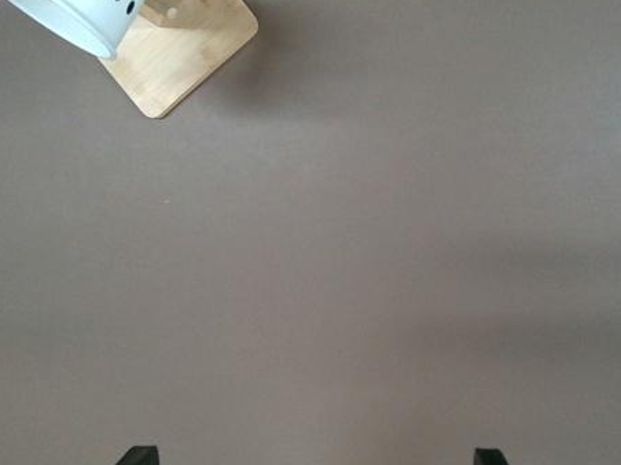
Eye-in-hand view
### please estimate depth for the point at 160,216
[cm] Number only.
63.0

### the camera and the point at 316,253 less than 200 cm apart?
yes

### How far from the point at 521,380 is the point at 379,424 in cm? Number only.
17.6

### Using depth, how far is the point at 316,253 from the point at 601,39 in cm? Number only.
38.0

